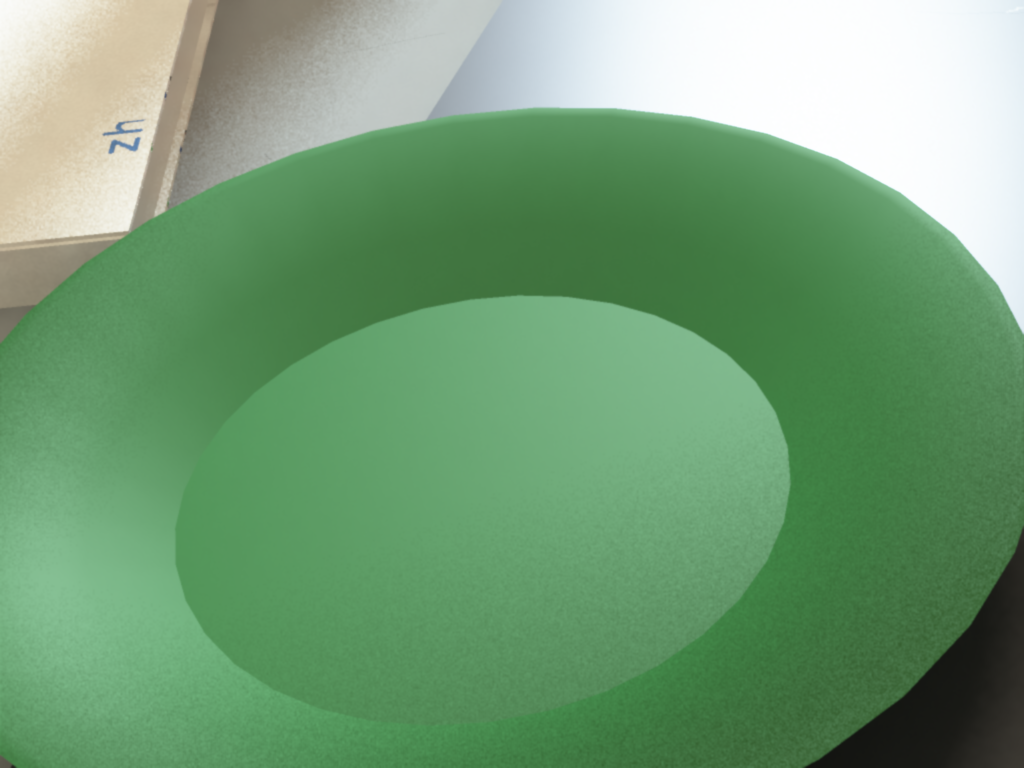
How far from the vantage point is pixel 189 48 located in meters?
0.48

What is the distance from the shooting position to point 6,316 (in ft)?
1.38

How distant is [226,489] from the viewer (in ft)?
1.19

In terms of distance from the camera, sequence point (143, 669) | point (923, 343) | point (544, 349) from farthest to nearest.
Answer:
point (544, 349), point (923, 343), point (143, 669)

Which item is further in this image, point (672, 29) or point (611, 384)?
point (672, 29)

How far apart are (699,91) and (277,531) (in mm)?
145

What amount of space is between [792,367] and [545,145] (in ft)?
0.24

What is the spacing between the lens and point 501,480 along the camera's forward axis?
356mm

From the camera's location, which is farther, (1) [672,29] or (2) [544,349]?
(1) [672,29]

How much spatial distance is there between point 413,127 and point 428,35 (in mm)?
71

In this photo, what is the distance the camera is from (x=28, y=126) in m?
0.44

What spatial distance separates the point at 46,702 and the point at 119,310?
9.4 cm

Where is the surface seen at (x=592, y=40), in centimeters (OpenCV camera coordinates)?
(1.7, -7.4, 46.5)

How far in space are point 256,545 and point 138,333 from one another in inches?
2.13

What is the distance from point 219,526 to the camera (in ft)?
1.17

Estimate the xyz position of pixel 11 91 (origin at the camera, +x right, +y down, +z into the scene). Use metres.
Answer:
(-0.105, -0.062, 0.456)

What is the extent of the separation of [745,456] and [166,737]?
4.10 inches

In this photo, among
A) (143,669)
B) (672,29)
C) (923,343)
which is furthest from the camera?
(672,29)

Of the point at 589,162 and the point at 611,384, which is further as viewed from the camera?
the point at 589,162

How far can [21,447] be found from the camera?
14.26 inches

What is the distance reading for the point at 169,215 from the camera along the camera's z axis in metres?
0.40

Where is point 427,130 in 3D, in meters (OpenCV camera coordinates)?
(-0.016, -0.048, 0.412)

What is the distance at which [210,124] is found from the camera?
0.46m
